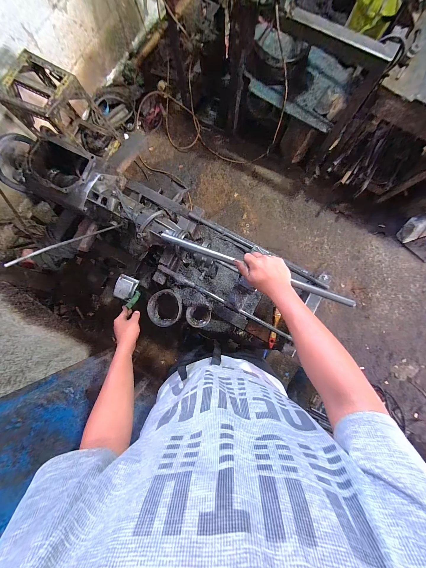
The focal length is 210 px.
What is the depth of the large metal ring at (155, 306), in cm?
71.2
